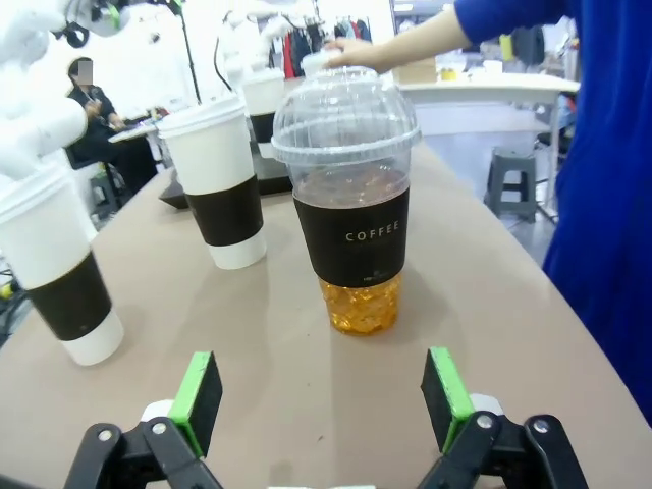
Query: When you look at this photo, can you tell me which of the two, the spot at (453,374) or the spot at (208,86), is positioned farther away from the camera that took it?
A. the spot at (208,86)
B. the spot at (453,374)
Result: A
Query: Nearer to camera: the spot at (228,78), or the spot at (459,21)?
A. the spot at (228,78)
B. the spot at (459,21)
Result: B
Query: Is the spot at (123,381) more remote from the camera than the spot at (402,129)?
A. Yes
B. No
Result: A
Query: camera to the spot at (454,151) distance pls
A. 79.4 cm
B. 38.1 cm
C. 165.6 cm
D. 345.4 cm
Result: D
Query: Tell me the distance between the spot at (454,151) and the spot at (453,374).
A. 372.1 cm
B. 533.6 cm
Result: A
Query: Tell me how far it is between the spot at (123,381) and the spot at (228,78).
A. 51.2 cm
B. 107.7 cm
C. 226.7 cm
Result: C
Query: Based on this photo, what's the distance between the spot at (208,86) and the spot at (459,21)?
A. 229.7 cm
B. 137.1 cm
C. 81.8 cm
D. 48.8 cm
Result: A
